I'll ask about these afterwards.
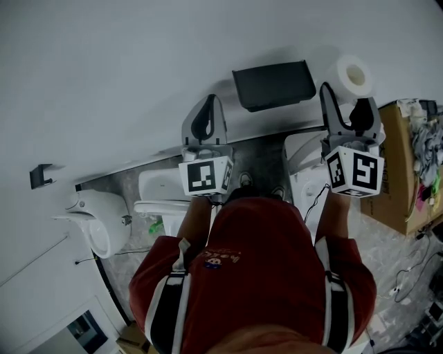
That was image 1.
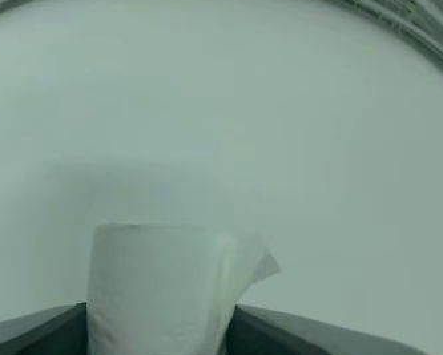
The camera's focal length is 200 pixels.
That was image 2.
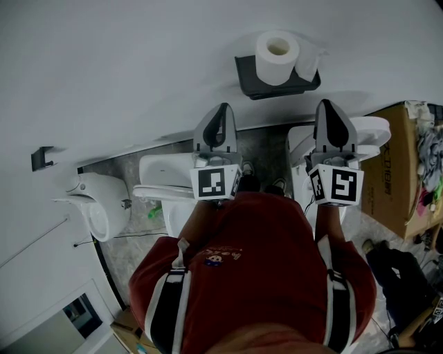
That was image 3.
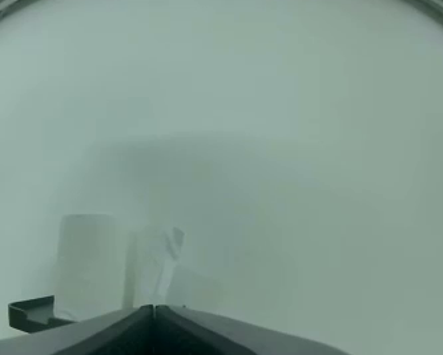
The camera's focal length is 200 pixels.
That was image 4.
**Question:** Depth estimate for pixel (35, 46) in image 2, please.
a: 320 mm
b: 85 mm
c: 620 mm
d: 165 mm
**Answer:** a

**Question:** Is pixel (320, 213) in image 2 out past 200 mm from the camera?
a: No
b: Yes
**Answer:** b

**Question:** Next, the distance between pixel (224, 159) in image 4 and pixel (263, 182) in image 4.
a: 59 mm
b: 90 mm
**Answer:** a

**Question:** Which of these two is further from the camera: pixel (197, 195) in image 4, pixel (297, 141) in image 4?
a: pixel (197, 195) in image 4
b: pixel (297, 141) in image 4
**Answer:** b

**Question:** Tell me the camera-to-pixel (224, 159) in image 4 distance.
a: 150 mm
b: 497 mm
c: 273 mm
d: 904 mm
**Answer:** c

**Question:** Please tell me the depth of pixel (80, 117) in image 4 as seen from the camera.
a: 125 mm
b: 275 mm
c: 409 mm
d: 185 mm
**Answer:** b

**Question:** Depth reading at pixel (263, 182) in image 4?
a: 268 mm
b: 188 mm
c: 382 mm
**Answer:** a

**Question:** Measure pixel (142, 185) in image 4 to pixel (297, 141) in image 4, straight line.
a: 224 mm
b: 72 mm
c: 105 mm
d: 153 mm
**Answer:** a

